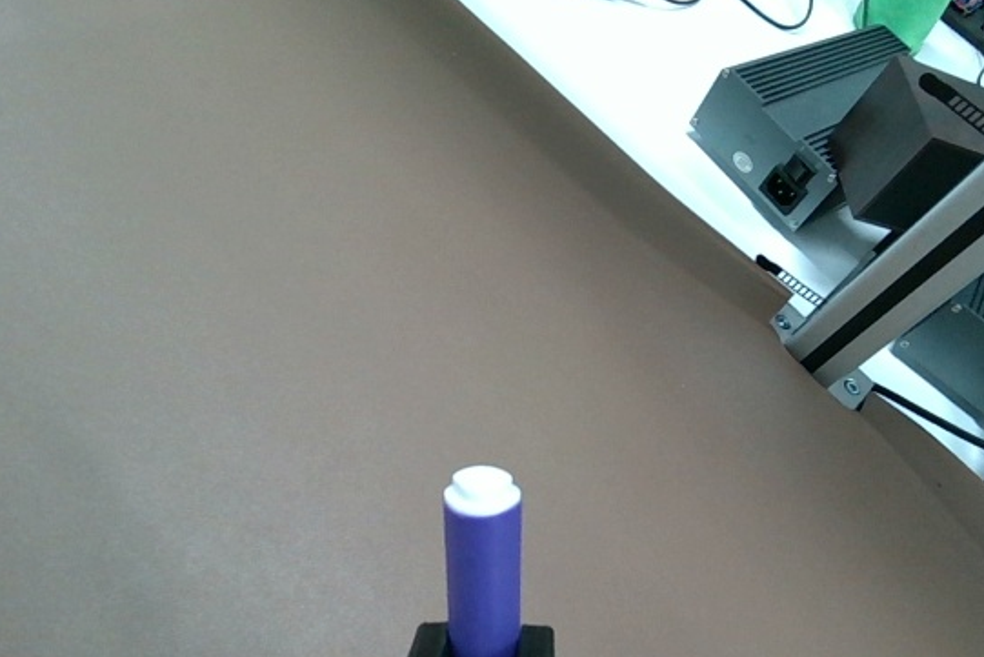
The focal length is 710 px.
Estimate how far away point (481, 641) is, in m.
0.14
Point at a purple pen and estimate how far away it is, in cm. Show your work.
Position in the image: (482, 499)
Endpoints: (451, 648), (515, 648)
Span in the image = 515 - 451 = 64 px
Actual span: about 1.3 cm
Distance = focal length * actual span / span in the image = 710 * 1.3 / 64 = 14.4 cm
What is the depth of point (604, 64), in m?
0.55
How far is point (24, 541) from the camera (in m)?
0.26
